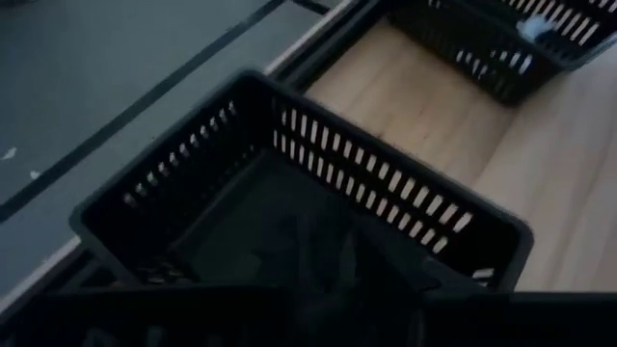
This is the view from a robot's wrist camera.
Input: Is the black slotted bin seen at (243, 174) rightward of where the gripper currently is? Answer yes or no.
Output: no
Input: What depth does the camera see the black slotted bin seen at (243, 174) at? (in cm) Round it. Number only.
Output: 19
